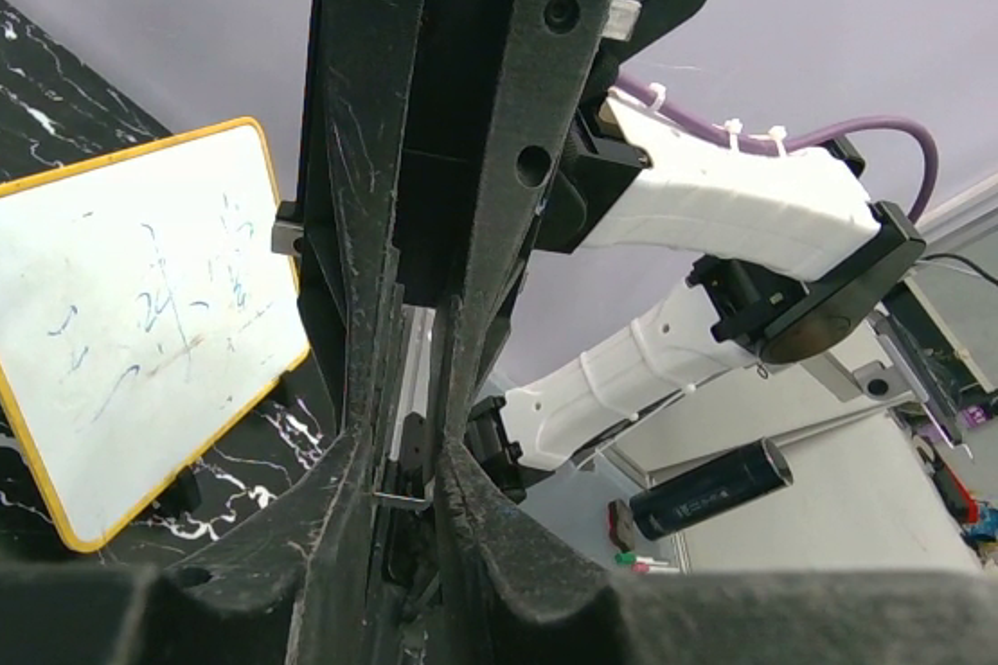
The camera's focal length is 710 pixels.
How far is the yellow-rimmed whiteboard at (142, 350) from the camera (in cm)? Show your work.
Actual size ≈ 20.8 cm
Endpoints: (89, 162), (177, 474)
Size in the image = √((177 − 89)² + (474 − 162)²) = 324 px
Depth = focal length × actual size ÷ size in the image = 710 × 20.8 ÷ 324 = 45.6 cm
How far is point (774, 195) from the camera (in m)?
0.352
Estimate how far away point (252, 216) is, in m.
0.562
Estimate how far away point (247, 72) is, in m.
0.711
